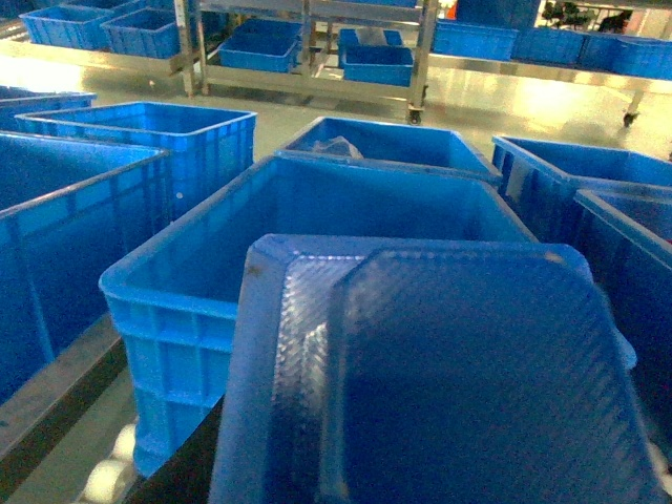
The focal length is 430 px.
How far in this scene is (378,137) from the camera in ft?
3.44

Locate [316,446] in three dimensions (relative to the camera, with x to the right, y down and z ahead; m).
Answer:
(-0.004, 0.028, 0.064)

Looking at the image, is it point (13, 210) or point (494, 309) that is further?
point (13, 210)

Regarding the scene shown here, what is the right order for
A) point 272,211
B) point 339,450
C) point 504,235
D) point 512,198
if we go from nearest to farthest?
point 339,450 < point 504,235 < point 272,211 < point 512,198

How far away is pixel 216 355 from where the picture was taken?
25.2 cm

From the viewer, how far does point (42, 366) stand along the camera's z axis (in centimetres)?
39.9

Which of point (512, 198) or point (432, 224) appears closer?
point (432, 224)

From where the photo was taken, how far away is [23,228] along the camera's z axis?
35.8 cm

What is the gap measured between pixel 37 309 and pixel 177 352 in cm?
21.4

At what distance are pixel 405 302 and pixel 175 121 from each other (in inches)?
45.16

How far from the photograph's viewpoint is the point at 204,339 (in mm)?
244

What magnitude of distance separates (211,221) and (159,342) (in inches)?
6.67

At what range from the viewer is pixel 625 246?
480 mm

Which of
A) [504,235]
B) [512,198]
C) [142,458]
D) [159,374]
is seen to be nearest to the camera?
[159,374]

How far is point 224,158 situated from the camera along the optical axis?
88.1 cm

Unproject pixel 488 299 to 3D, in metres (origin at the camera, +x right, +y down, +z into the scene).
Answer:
(0.027, 0.007, 0.082)

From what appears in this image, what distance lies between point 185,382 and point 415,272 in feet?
0.73

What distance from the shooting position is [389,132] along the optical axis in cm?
104.0

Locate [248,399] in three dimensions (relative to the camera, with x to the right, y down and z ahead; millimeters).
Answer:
(-17, 24, 73)

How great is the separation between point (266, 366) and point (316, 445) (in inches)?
0.67

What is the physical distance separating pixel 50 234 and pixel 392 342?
1.387 ft

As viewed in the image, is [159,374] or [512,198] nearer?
[159,374]

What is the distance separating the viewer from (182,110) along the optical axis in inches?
41.89
